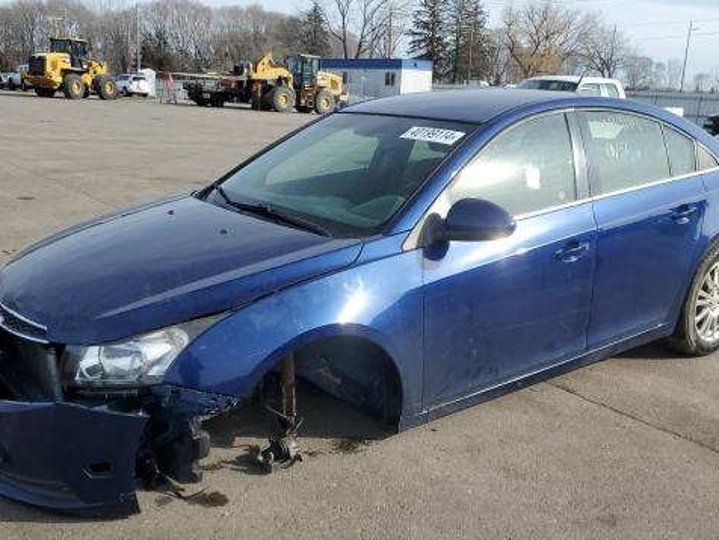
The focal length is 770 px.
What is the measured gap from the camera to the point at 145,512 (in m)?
2.95

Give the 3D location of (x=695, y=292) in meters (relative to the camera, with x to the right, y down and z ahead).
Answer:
(1.97, 0.13, 4.57)

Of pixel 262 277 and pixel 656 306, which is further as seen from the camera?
pixel 656 306

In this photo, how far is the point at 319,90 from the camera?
132ft

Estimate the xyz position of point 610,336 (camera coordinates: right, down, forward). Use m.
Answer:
(1.33, 0.35, 4.11)

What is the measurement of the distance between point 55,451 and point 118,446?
226 mm

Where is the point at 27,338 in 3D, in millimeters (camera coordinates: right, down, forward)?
(-1227, 252, 2839)

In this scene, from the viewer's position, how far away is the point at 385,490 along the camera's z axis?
125 inches

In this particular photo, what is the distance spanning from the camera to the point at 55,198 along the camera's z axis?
9.91 metres

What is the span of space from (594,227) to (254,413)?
191 cm

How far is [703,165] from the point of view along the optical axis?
4644 millimetres

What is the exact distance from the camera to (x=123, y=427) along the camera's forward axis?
2.61 meters

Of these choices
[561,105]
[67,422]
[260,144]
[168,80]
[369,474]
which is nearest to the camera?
[67,422]

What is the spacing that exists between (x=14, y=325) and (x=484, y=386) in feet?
6.65

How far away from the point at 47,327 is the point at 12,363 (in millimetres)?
300

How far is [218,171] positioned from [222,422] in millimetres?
10154

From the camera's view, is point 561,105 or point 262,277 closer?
point 262,277

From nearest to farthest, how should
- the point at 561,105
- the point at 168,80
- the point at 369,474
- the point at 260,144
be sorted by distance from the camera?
the point at 369,474, the point at 561,105, the point at 260,144, the point at 168,80

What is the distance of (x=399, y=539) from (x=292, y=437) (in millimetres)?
707

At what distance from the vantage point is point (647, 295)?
423 cm

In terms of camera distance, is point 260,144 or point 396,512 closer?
point 396,512

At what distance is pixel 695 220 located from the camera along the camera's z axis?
441 centimetres

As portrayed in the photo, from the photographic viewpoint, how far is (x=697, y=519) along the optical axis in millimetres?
3075
